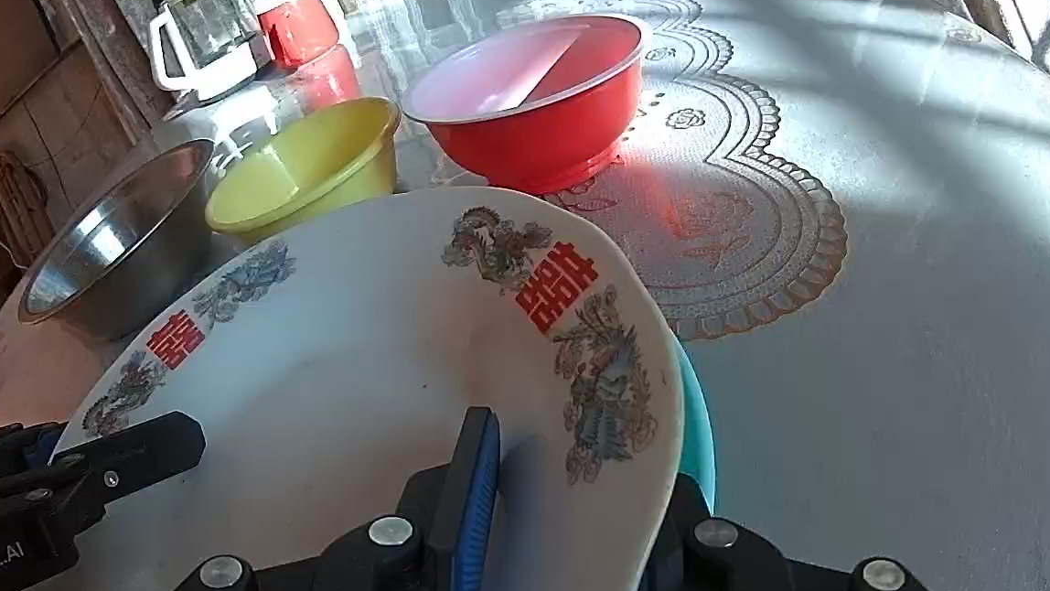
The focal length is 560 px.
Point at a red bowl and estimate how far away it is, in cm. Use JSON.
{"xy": [530, 107], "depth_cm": 20.4}
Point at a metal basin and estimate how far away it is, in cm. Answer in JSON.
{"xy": [139, 248], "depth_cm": 23.5}
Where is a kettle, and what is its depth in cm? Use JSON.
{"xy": [209, 25], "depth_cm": 61.5}
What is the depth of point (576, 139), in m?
0.22
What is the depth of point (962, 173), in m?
0.19
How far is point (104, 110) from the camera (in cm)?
118.6
